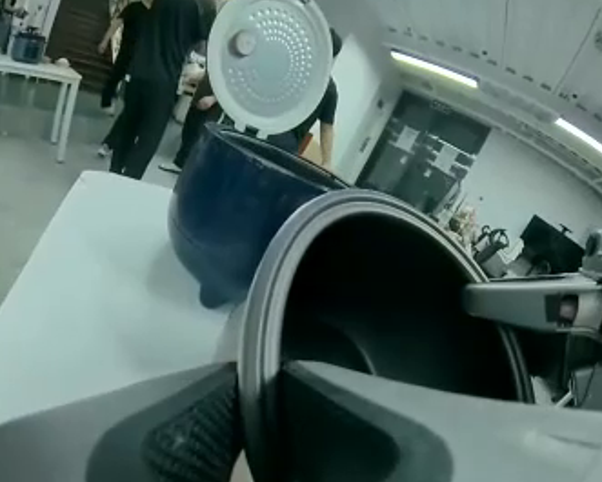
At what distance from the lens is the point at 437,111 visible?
4520mm

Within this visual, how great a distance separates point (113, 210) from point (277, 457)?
480 mm

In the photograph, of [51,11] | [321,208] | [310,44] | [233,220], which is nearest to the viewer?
[321,208]

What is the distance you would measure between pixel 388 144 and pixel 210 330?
17.959 feet

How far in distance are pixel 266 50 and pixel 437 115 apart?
5201mm

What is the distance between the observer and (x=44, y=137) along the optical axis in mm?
1908

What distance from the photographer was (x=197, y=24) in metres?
1.217

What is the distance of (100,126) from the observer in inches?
98.50

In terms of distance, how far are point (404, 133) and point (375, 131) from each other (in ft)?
1.811

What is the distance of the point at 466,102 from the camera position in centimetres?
401.4

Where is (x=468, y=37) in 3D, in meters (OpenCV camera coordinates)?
(2.002, -2.271, 2.510)

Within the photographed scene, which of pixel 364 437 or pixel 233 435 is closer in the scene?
pixel 364 437

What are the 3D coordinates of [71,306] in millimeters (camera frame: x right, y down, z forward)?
(-243, 75, 231)

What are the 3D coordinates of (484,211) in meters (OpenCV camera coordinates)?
(3.159, -0.464, 4.368)

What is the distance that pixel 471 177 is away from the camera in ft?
14.504

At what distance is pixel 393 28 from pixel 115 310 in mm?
4421

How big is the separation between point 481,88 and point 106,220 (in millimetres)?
4817

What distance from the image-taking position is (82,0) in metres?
2.366

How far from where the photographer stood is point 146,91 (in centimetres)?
134.0

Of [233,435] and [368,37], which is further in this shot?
[368,37]

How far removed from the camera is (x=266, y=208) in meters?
0.296

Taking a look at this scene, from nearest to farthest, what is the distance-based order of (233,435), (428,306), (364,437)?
(364,437)
(233,435)
(428,306)

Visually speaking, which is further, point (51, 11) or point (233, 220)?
point (51, 11)
